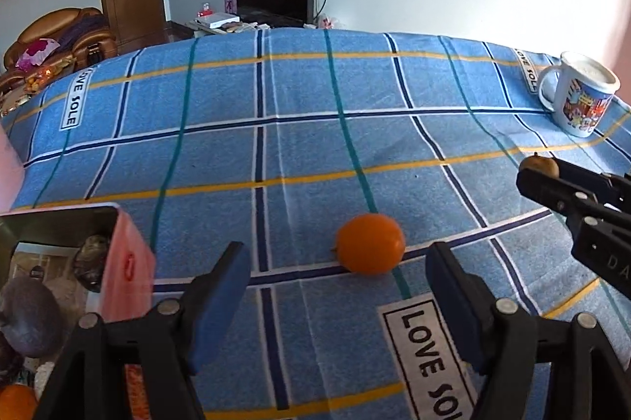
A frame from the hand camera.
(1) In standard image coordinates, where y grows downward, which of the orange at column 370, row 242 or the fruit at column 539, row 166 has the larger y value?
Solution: the orange
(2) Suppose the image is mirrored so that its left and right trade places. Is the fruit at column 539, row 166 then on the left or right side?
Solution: left
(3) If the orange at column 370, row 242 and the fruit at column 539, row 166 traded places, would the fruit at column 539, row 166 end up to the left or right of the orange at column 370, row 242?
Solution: left
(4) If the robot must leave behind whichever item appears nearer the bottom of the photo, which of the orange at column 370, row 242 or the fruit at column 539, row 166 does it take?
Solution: the fruit
